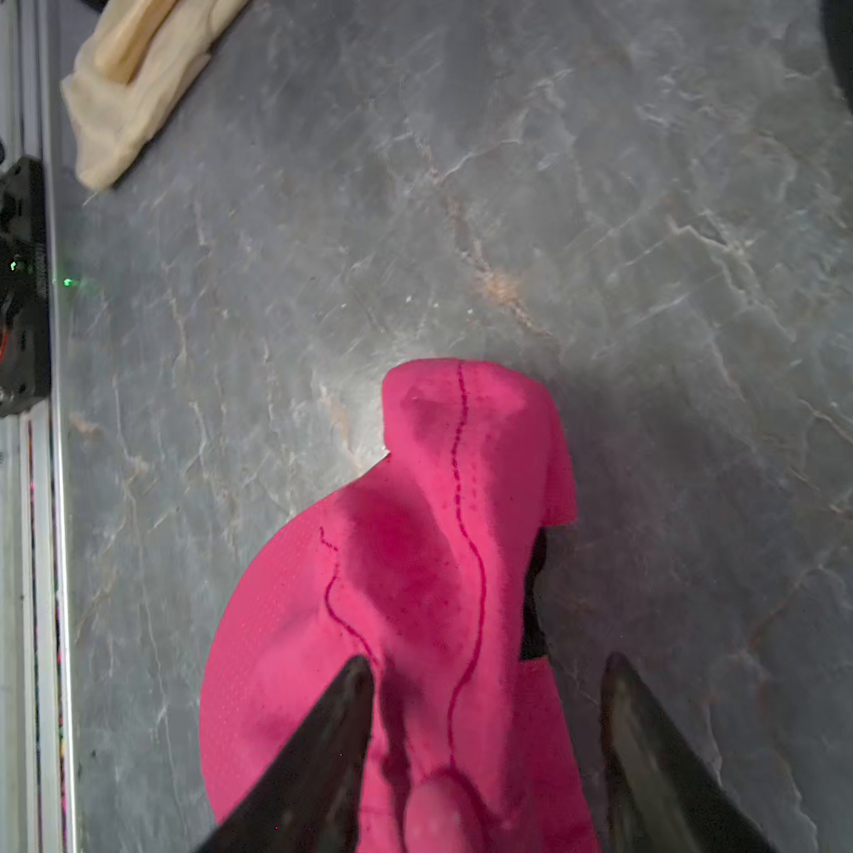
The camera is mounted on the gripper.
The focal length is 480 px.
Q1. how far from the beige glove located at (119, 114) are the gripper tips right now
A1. It's 43.6 centimeters.

